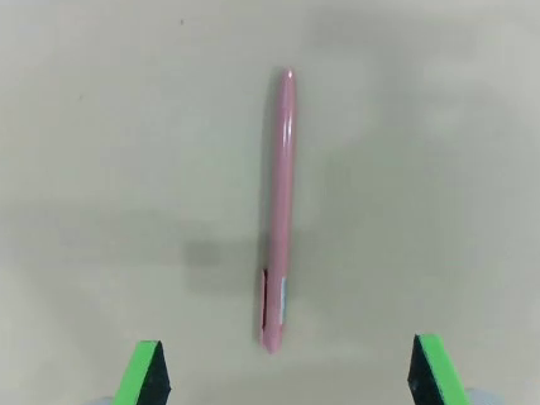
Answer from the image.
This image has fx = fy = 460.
Depth to the surface at (314, 142), please.
Options: 9.6 cm | 21.0 cm
21.0 cm
Tell me the distance from the viewpoint to the surface at (233, 298).
Options: 49.3 cm | 23.0 cm
23.0 cm
Where along the depth axis is the surface at (225, 81), counting from the camera?
Options: 20.4 cm | 62.2 cm | 11.7 cm | 35.6 cm
20.4 cm
distance camera the surface at (46, 242)
Options: 22.5 cm | 45.7 cm
22.5 cm
How far off is the surface at (314, 142) from the surface at (445, 191)?
Options: 7.0 cm | 10.7 cm
7.0 cm
